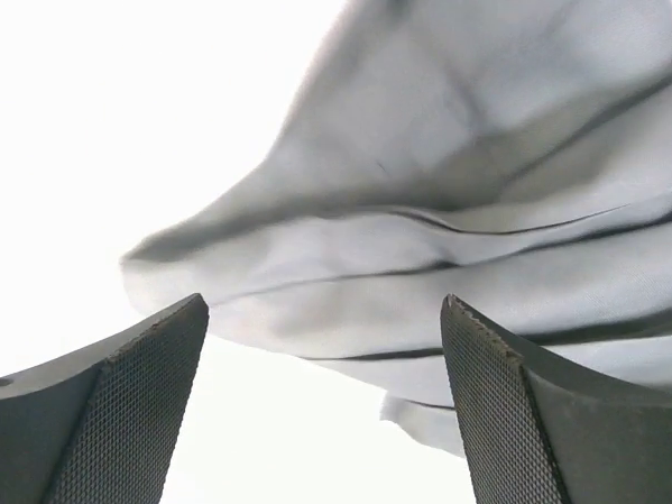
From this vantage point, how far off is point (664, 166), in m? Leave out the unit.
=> 0.178
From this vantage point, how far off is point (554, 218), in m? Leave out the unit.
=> 0.201
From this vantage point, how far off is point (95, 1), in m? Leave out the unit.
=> 0.216
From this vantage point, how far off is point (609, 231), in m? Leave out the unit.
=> 0.223
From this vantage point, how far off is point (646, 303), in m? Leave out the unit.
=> 0.229
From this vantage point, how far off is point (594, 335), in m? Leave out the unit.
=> 0.241
